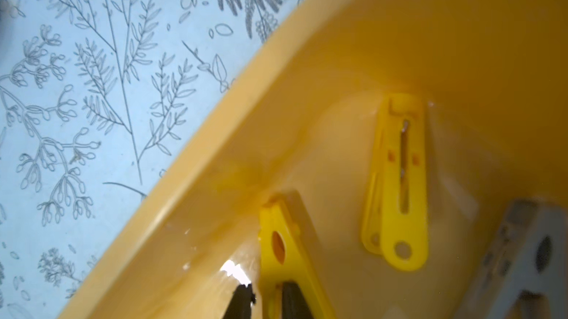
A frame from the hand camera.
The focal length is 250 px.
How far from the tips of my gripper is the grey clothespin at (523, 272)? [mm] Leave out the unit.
86

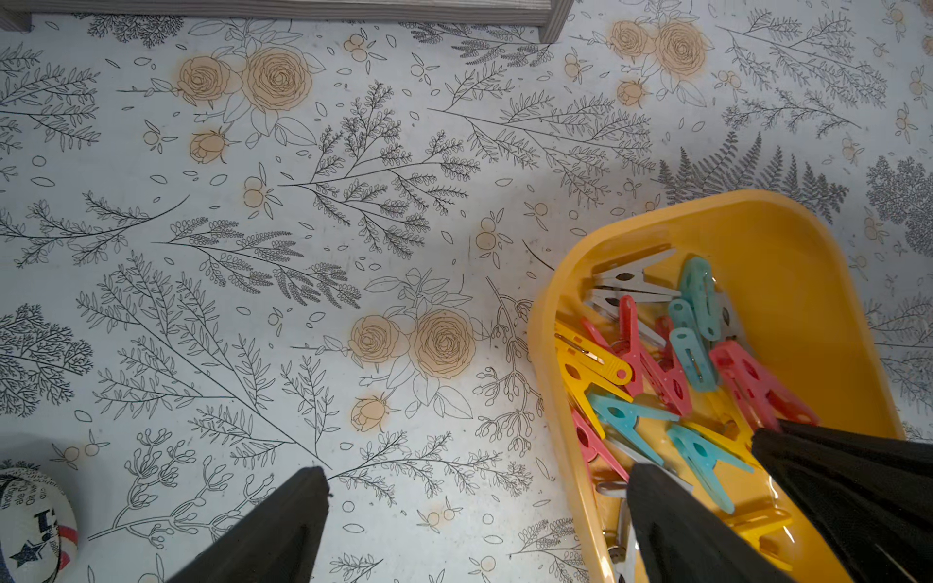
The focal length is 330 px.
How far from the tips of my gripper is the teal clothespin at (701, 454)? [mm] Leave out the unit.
174

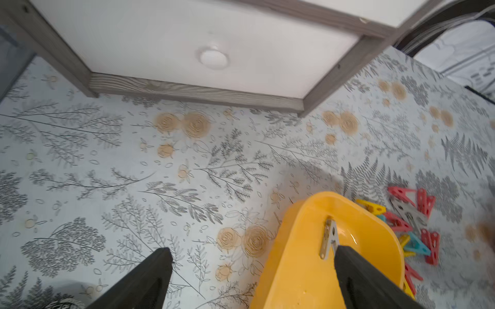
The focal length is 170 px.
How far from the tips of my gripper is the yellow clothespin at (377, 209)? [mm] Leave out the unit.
300

